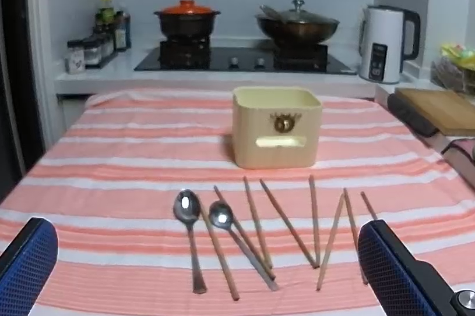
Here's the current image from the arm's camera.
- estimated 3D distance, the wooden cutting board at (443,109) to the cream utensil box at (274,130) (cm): 49.6
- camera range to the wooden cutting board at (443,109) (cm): 77.2
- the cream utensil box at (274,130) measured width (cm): 16.5
